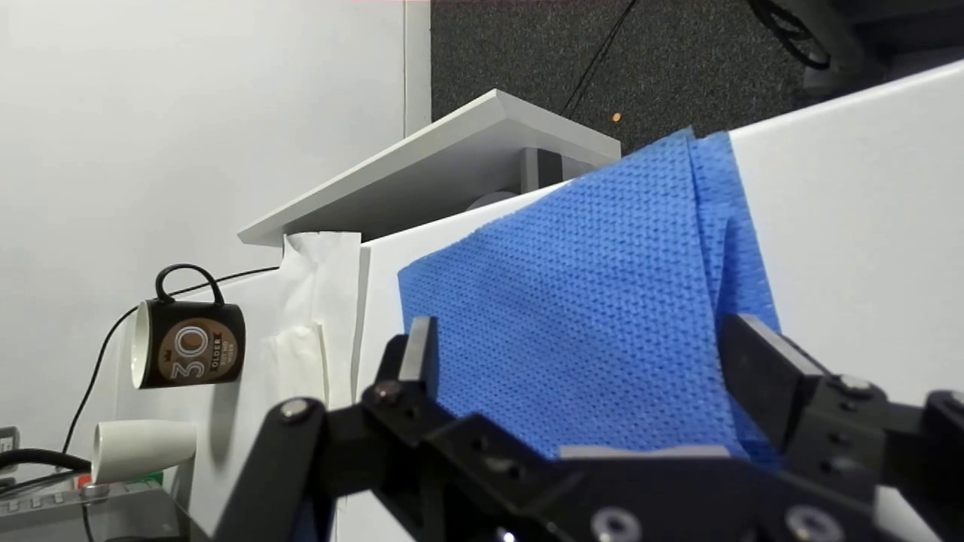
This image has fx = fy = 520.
Distance of the blue cloth located at (581, 296) from the lens? Reply in plain English.
20.4 cm.
Check whether the width of the white mug located at (141, 446) is under 5 cm.
no
From where this photo was taken, how far away is the white mug located at (141, 446)? Reply in plain English.
The depth is 60.7 cm.
Depth reading at the black mug located at (189, 332)? Reply in plain English.
I'd estimate 50.9 cm.
